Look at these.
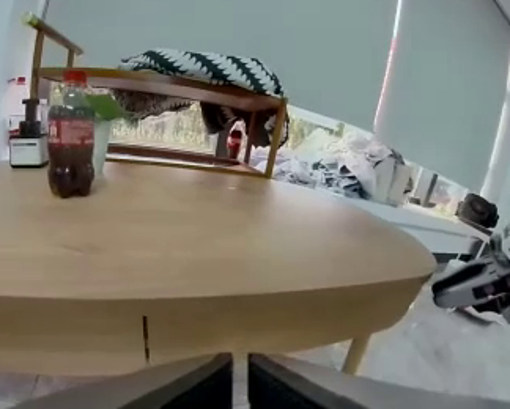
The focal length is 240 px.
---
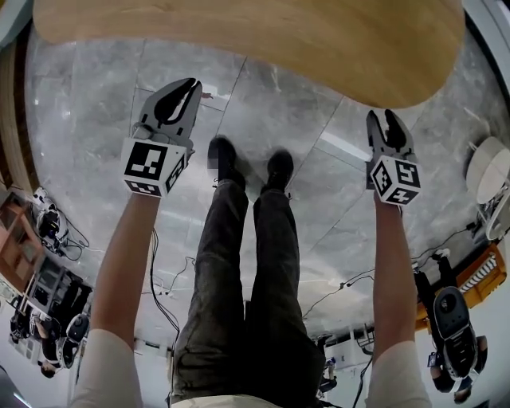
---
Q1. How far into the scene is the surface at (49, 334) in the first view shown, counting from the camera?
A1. 0.116 meters

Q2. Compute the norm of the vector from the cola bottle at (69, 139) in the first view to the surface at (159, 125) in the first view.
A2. 1.038 meters

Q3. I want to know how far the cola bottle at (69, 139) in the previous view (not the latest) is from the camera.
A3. 0.242 meters

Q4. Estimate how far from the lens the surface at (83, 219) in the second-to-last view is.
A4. 0.221 meters

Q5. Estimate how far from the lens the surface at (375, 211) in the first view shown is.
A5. 1.287 meters

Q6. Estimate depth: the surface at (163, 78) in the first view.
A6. 0.529 meters

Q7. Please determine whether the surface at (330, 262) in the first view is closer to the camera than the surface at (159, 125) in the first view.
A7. yep

